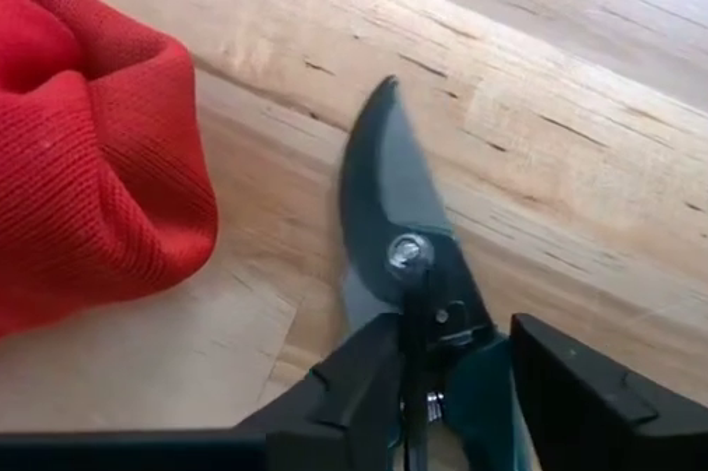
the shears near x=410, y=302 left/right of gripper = Left
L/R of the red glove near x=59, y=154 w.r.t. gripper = Left
